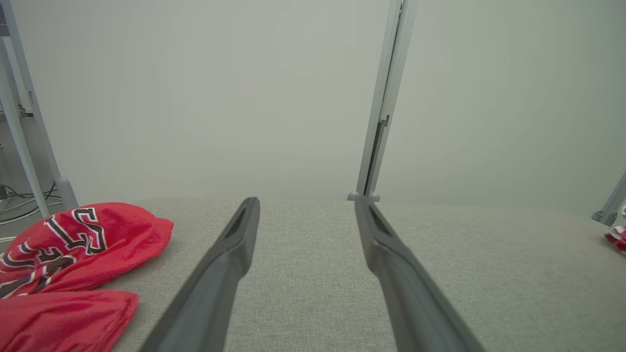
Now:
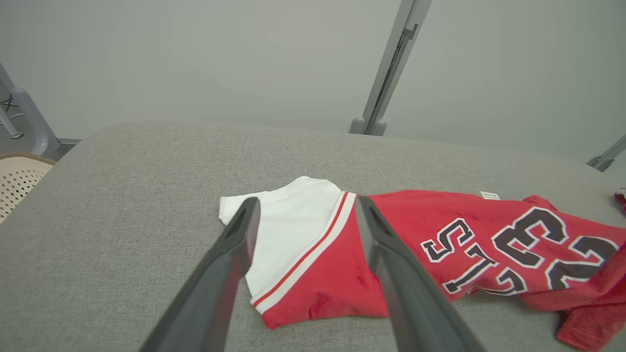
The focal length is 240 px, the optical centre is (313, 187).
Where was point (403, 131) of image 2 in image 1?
[396, 202]
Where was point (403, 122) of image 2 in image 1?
[394, 194]
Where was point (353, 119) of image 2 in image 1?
[348, 194]
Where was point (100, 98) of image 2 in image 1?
[128, 185]
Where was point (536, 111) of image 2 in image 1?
[516, 175]
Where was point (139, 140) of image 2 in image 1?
[157, 208]
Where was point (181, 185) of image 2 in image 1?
[187, 239]
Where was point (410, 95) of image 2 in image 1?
[395, 170]
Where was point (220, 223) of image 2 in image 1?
hidden
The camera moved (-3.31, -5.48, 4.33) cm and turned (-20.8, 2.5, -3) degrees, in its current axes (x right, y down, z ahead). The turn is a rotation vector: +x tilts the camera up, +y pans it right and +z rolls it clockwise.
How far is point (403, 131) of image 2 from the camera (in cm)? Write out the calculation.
In image 1: (396, 202)
Lens distortion: small
Corrected for the turn = (396, 202) rotated by (20.8, -2.5, 3) degrees = (389, 117)
Disparity in x = 389 - 403 = -14 px
Pixels from centre = 389 - 313 = 76 px
Depth = (focal length * move right - pixels from centre * move ahead) / disparity = (240 * (-3.31) - 76 * 4.33) / (-14) = (-794.4 - 329.08) / (-14) = -1123.48 / (-14) = 80.2 cm
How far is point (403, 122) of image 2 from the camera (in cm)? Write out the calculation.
In image 1: (394, 194)
Lens distortion: small
Corrected for the turn = (394, 194) rotated by (20.8, -2.5, 3) degrees = (388, 109)
Disparity in x = 388 - 403 = -15 px
Pixels from centre = 388 - 313 = 75 px
Depth = (focal length * move right - pixels from centre * move ahead) / disparity = (240 * (-3.31) - 75 * 4.33) / (-15) = (-794.4 - 324.75) / (-15) = -1119.15 / (-15) = 74.6 cm
